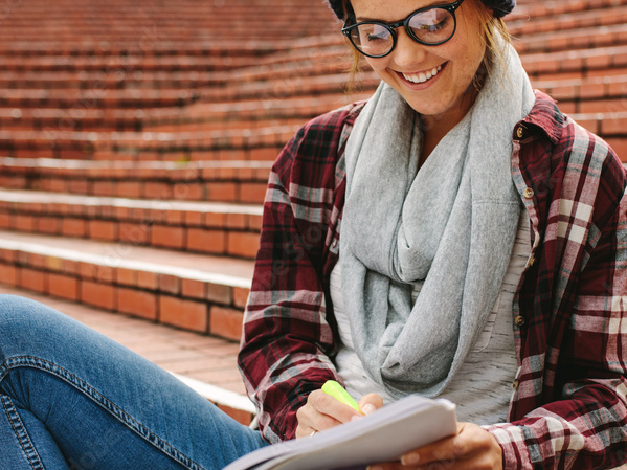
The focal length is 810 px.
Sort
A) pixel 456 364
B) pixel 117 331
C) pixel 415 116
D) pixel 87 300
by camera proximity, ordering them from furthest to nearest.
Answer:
1. pixel 87 300
2. pixel 117 331
3. pixel 415 116
4. pixel 456 364

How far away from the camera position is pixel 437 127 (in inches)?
56.3

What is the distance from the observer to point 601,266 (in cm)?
117

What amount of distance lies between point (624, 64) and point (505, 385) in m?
3.10

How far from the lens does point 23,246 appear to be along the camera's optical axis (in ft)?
13.8

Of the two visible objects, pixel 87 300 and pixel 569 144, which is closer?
pixel 569 144

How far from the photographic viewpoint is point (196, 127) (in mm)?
5780

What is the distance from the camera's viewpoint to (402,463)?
91cm

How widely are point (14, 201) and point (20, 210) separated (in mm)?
116

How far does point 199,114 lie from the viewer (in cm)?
581

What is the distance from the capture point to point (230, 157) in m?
4.63

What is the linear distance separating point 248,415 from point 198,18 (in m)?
7.22

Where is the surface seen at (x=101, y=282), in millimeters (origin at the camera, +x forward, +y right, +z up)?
(3571, -915, -206)

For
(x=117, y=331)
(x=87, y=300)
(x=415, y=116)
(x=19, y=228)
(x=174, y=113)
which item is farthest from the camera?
(x=174, y=113)

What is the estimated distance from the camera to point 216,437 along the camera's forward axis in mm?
1325

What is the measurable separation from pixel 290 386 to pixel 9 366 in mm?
411

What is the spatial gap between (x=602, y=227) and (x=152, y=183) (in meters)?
3.76

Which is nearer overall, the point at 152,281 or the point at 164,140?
the point at 152,281

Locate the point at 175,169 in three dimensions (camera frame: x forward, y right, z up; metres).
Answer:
(4.57, -0.76, 0.36)

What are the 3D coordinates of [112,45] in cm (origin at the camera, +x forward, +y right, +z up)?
(763, -183, 173)

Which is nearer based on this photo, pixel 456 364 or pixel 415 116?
pixel 456 364

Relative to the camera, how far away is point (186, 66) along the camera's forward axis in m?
7.10

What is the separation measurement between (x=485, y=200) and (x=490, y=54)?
27 cm
